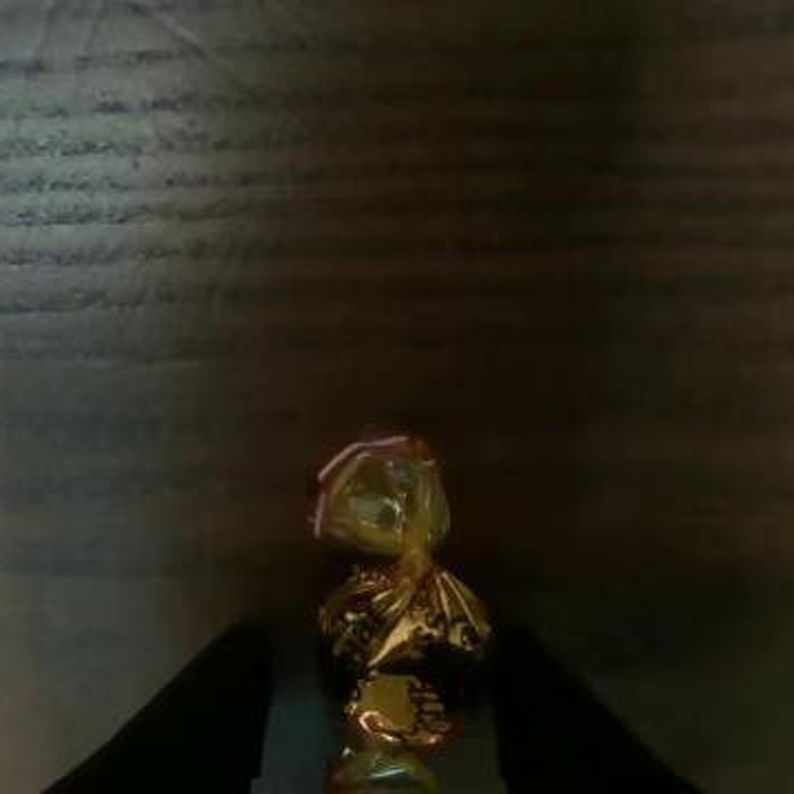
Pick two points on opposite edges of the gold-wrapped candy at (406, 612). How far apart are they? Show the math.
Real size: about 1.8 cm
Opposite edges: (319, 617), (484, 608)
Size in pixels = sqrt((484 - 319)^2 + (617 - 608)^2) = 165 px
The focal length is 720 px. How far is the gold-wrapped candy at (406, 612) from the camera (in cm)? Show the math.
Distance from the camera = focal length * real size / size in pixels = 720 * 1.8 / 165 = 7.9 cm
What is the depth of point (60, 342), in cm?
8.0
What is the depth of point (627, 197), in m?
0.079
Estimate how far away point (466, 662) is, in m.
0.078
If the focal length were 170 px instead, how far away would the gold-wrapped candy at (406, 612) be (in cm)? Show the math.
Distance from the camera = focal length * real size / size in pixels = 170 * 1.8 / 165 = 1.9 cm
